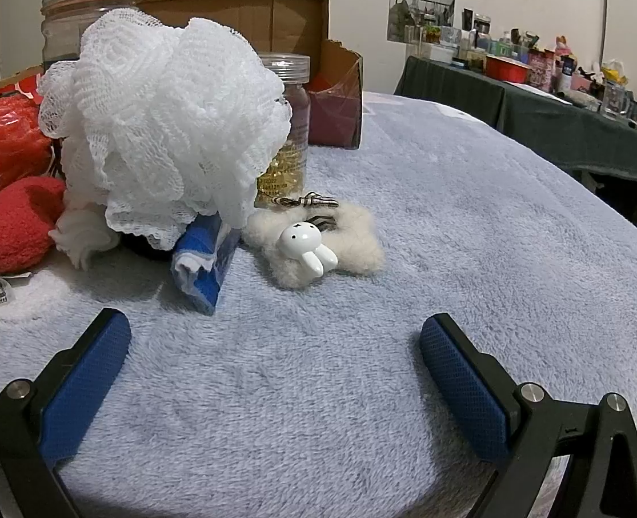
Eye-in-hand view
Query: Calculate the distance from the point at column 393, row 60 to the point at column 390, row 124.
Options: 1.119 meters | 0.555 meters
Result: 1.119 meters
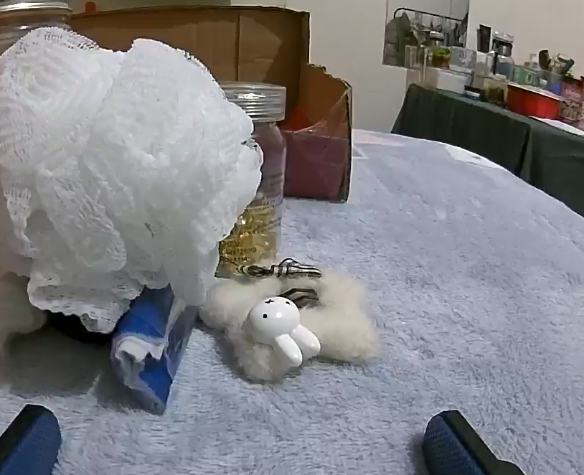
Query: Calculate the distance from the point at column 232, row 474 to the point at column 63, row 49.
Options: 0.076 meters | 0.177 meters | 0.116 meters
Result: 0.116 meters
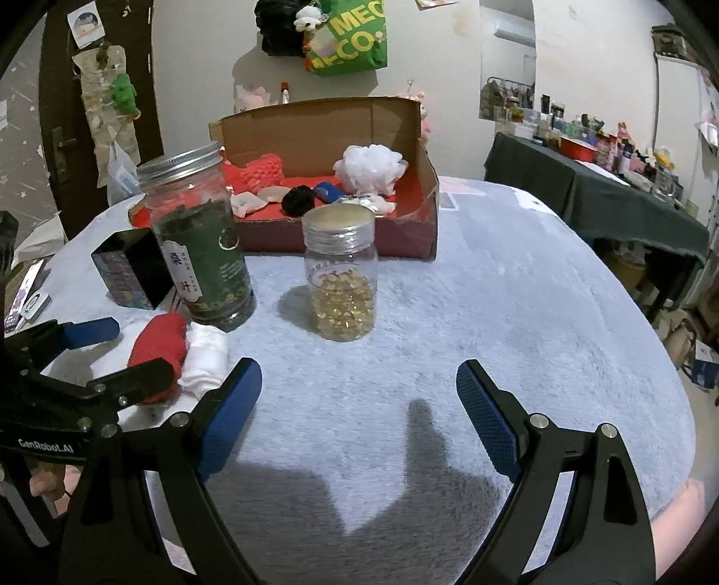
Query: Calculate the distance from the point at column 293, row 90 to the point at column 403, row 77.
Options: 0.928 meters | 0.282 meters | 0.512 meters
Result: 0.512 meters
